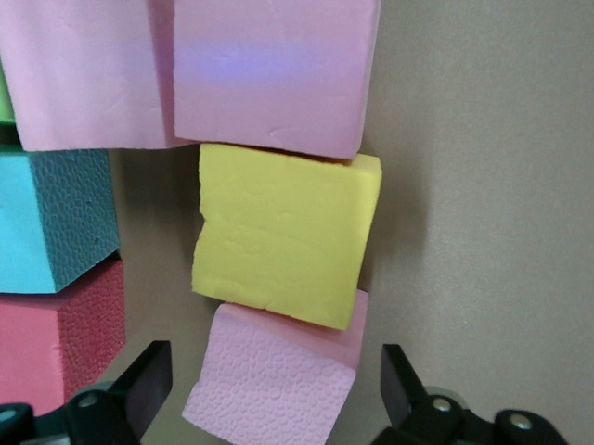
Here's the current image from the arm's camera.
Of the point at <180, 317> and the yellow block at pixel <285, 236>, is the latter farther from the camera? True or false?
false
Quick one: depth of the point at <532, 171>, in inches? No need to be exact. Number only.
6
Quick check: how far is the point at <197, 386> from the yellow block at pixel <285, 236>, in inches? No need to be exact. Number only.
3
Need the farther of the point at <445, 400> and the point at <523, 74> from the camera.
point at <523, 74>
